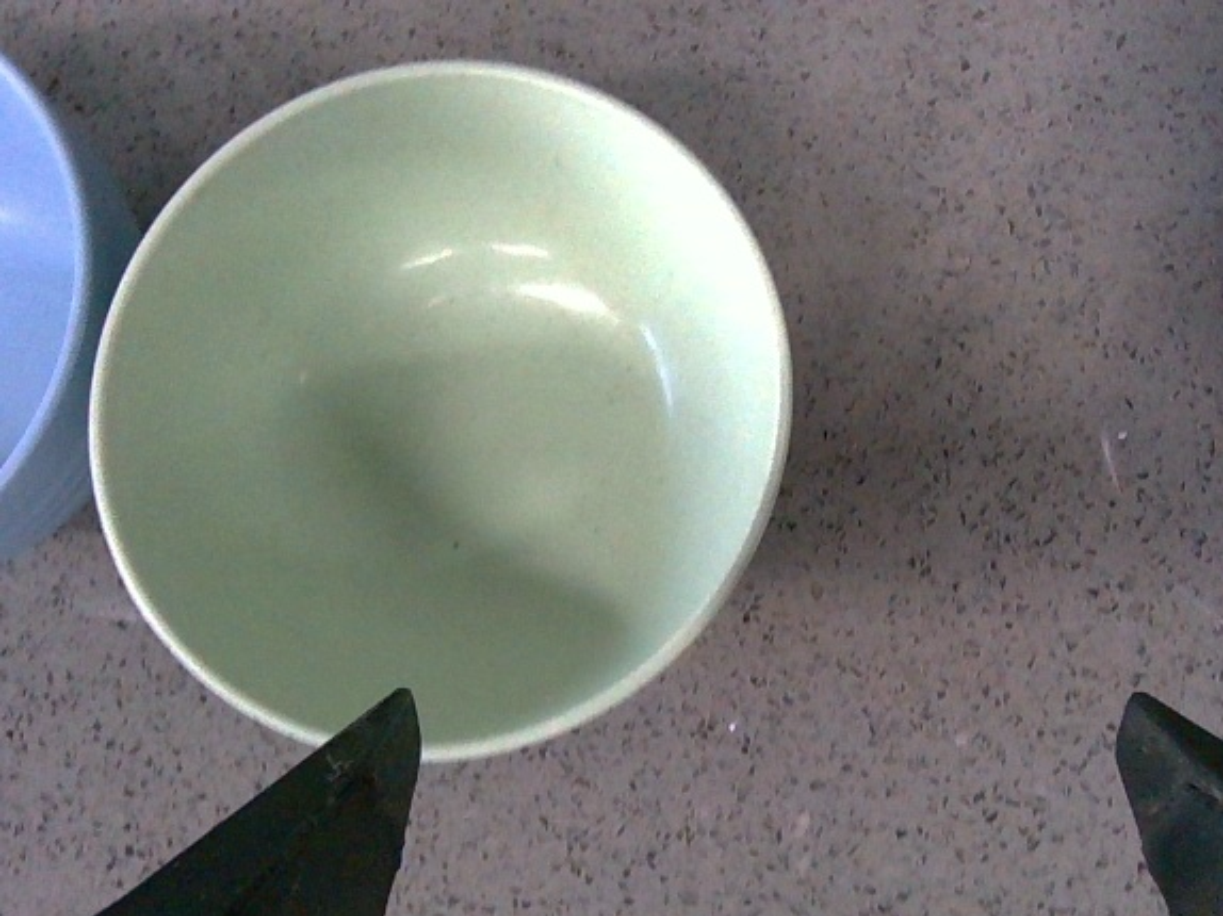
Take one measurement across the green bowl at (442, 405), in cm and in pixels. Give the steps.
True span ≈ 12.9 cm
Opposite edges: (99, 360), (783, 458)
Span in the image = sqrt((783 - 99)^2 + (458 - 360)^2) = 691 px
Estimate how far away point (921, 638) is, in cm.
20.0
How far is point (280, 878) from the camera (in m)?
0.070
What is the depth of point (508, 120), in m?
0.169
